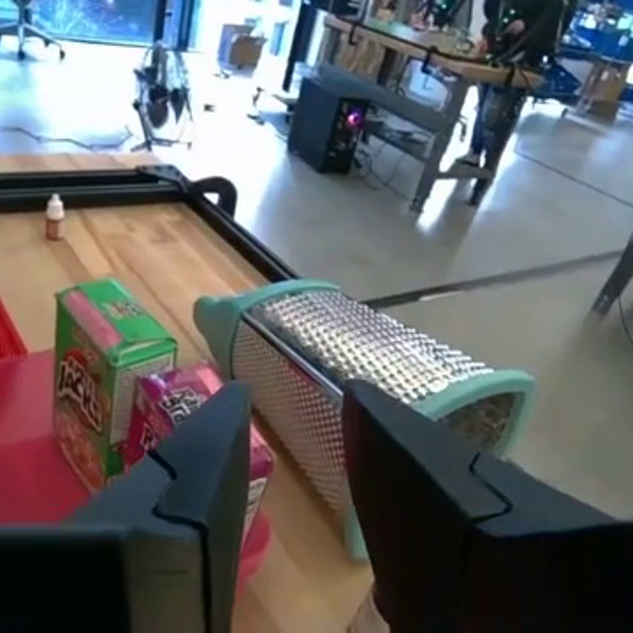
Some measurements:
left/right distance from the fingertips to the red cereal box @ (173, 392)
(in centimeters) Roughly is fine. Just the number. Use signs: + is right. -5
Are my fingertips within 20 centimetres of the grater @ (298, 340)? no
Still short of the red cereal box @ (173, 392) after the jaws advance 30 centimetres straight ahead? no
